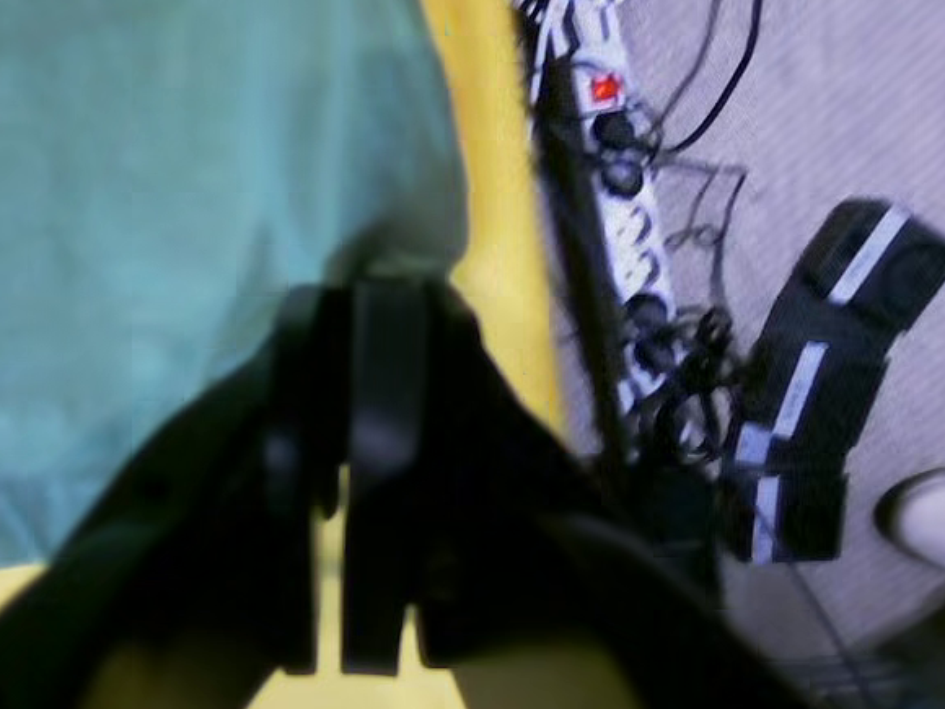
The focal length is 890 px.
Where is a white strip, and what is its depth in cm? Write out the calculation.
Pixel: (895, 217)
Endpoints: (834, 304), (902, 208)
Apparent size = sqrt((902 - 834)^2 + (304 - 208)^2) = 118 px
Real size: about 11.1 cm
Depth = focal length * real size / apparent size = 890 * 11.1 / 118 = 83.7 cm
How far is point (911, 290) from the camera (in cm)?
88.4
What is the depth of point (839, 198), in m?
0.878
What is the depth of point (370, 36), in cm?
15.1
